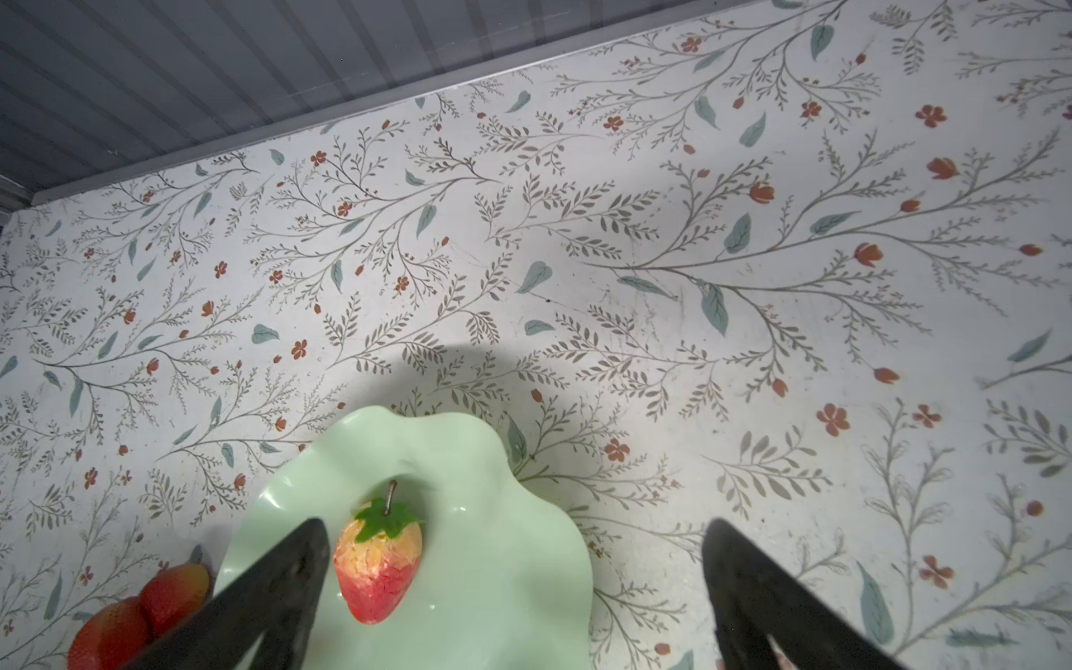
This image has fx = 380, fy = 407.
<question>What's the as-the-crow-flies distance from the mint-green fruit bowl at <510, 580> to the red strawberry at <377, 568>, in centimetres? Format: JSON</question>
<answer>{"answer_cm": 8.0}</answer>
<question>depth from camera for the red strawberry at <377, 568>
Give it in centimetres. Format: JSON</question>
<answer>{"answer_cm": 21.5}</answer>
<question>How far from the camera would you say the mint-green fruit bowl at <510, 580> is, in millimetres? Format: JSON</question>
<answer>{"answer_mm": 235}</answer>
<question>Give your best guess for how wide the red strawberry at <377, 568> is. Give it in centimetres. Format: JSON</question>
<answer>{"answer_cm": 4.9}</answer>
